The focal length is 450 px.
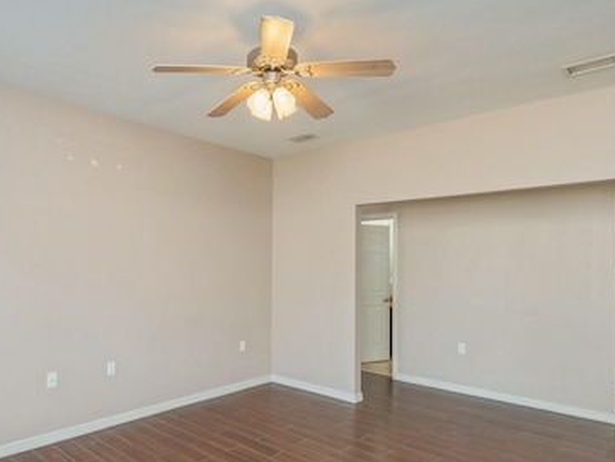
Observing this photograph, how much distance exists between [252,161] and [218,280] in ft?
4.86

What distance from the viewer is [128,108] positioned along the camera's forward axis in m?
3.66

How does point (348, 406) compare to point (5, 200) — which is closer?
point (5, 200)

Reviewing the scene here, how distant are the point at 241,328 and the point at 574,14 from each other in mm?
3889

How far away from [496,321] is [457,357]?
60cm

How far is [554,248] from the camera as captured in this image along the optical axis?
4.71 metres

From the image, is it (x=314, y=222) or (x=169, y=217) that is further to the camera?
(x=314, y=222)

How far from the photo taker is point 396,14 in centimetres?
247

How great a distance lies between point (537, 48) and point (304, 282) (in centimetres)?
312

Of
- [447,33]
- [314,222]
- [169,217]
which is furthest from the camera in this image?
[314,222]

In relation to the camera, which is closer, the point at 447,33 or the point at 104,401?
the point at 447,33

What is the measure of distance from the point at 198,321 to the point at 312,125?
225cm

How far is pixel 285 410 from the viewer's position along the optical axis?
14.1ft

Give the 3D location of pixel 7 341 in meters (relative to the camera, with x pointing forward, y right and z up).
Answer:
(3.03, -2.26, -0.83)

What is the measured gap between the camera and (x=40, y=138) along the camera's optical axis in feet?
11.0

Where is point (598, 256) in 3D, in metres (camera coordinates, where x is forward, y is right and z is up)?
(4.47, 2.62, -0.27)

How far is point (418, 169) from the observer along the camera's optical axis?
14.5 feet

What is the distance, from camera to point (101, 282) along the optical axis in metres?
3.66

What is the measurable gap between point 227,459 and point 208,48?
9.18ft

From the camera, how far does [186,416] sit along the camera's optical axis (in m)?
3.96

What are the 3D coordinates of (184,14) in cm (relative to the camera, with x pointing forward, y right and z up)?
(234, -65, 110)

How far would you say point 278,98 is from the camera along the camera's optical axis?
2.43m

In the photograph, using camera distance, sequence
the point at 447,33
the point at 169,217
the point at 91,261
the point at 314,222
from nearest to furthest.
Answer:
1. the point at 447,33
2. the point at 91,261
3. the point at 169,217
4. the point at 314,222
